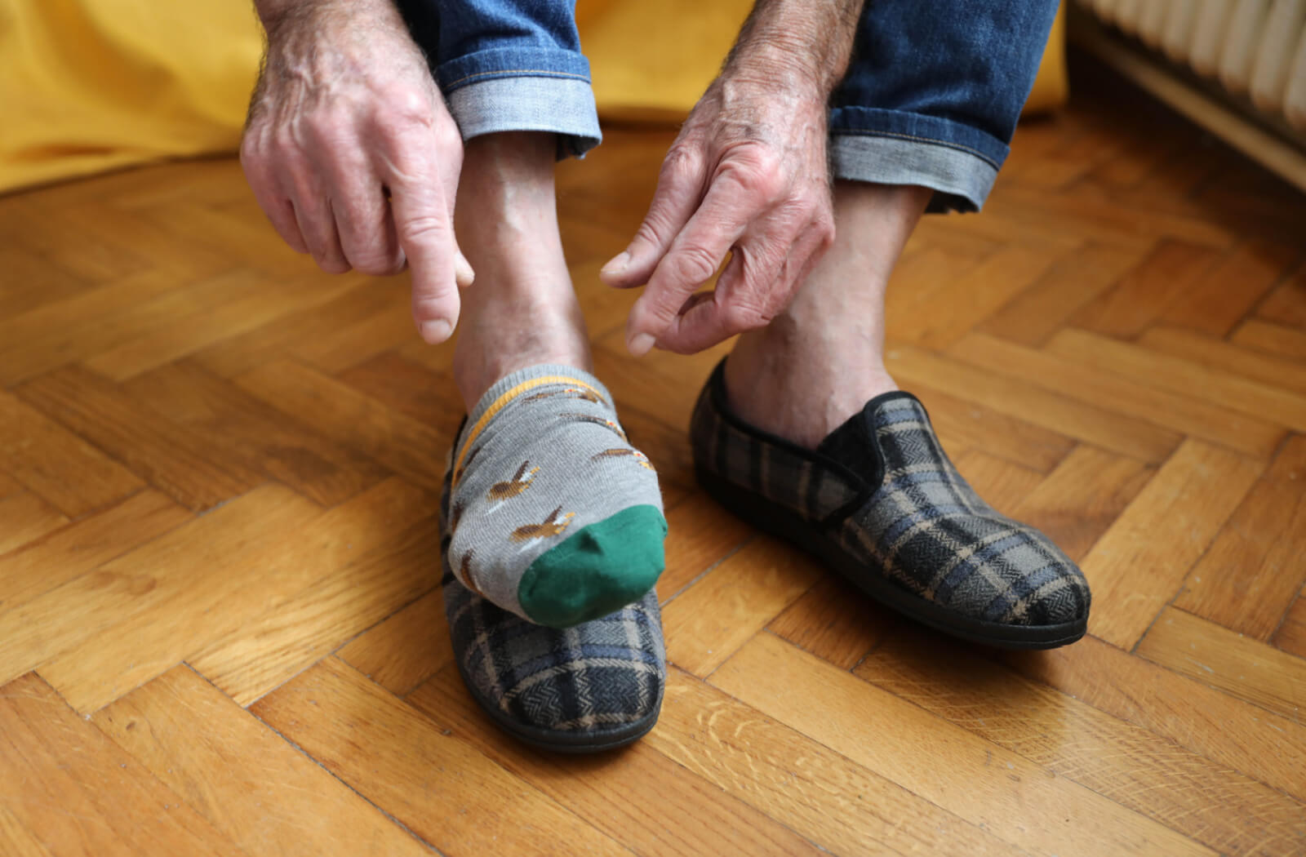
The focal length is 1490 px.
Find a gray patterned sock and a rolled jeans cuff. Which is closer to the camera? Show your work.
Gray patterned sock: at (554, 502), depth ≈ 78.3 cm
Rolled jeans cuff: at (916, 154), depth ≈ 92.7 cm
Depths: 78.3 < 92.7
Closer to the camera: gray patterned sock
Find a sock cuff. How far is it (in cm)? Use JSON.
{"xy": [517, 389], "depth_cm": 86.0}
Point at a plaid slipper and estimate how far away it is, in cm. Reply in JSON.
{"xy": [894, 523], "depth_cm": 87.9}
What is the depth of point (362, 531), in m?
0.969
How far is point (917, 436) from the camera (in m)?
0.912
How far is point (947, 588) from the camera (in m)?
0.850
